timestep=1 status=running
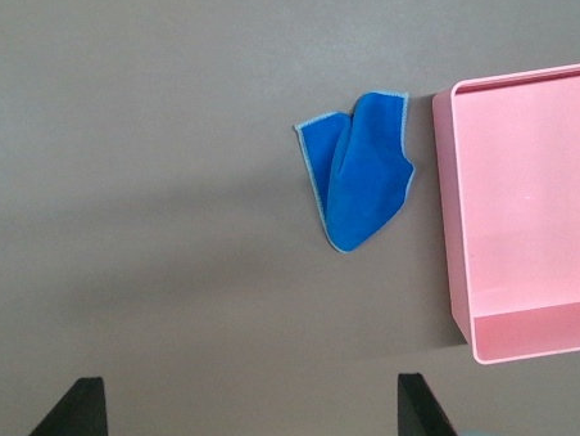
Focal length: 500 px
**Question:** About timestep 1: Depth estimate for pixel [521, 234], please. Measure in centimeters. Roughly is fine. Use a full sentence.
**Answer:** Measured from the camera, pixel [521, 234] is 65 cm away.

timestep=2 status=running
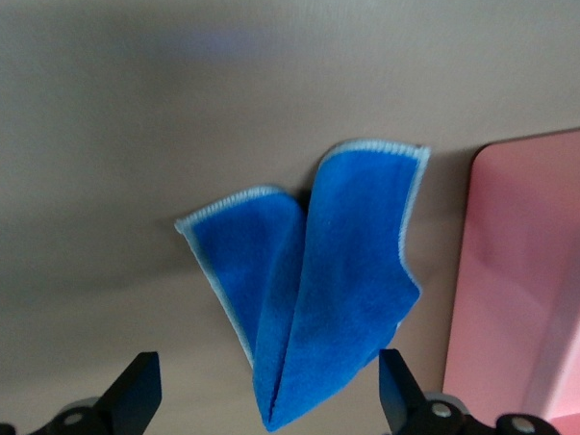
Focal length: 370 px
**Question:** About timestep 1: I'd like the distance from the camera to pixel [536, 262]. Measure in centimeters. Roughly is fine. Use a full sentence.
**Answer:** In camera coordinates, pixel [536, 262] has a depth of 66 cm.

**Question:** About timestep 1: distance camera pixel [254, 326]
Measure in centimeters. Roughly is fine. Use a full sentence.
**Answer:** Pixel [254, 326] sits 67 cm from the camera.

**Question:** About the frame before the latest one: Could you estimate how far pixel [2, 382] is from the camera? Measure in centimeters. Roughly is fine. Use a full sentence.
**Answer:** Looking through the camera, pixel [2, 382] is about 69 cm away.

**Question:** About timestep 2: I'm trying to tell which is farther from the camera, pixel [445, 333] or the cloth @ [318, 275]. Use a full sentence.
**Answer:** Seen from the camera, of pixel [445, 333] and the cloth @ [318, 275] the further one is pixel [445, 333].

